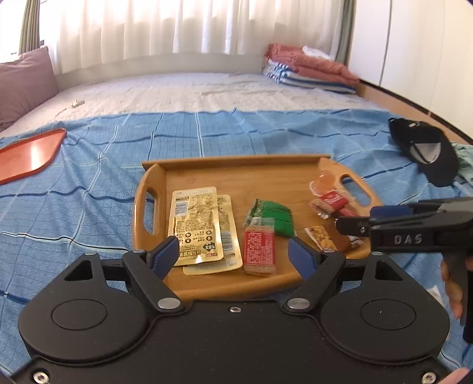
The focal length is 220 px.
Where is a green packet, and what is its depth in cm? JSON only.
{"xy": [263, 208], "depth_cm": 28.3}
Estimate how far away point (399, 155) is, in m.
0.519
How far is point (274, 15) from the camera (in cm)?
119.2
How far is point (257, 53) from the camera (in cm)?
134.2
